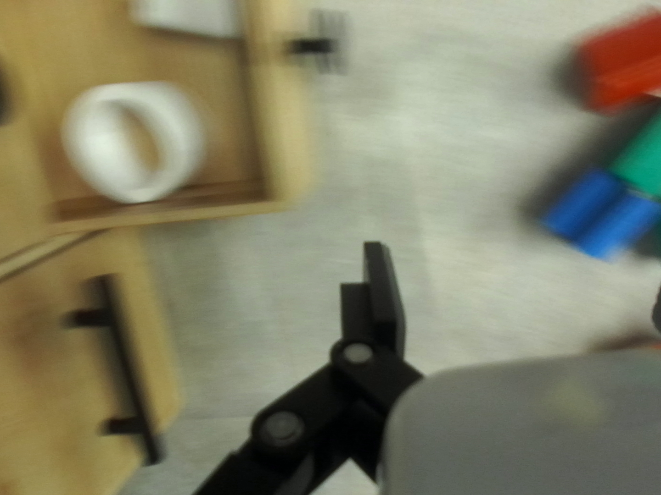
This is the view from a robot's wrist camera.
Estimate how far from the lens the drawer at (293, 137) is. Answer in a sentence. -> The drawer at (293, 137) appears at a camera distance of 23.8 centimetres.
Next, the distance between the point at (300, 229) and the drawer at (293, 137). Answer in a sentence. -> The point at (300, 229) and the drawer at (293, 137) are 10.3 centimetres apart.
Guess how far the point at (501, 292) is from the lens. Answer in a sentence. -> The point at (501, 292) appears at a camera distance of 31.6 centimetres.
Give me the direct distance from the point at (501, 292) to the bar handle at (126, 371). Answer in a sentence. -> Taking depth into account, the point at (501, 292) and the bar handle at (126, 371) are 23.3 centimetres apart.
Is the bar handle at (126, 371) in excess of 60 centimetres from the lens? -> no
